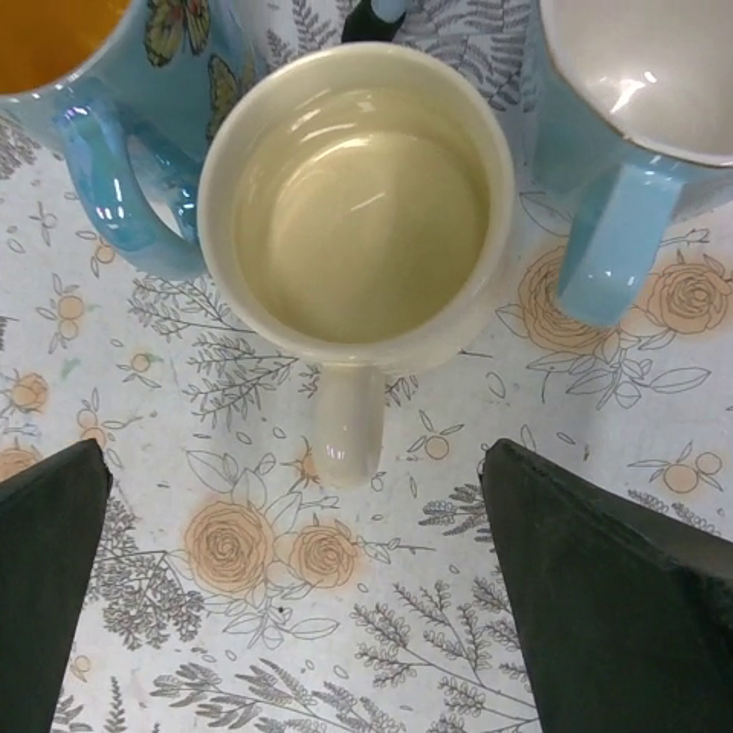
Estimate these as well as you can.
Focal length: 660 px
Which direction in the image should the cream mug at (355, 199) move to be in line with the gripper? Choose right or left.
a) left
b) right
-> a
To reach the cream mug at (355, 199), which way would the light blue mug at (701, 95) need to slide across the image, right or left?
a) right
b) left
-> b
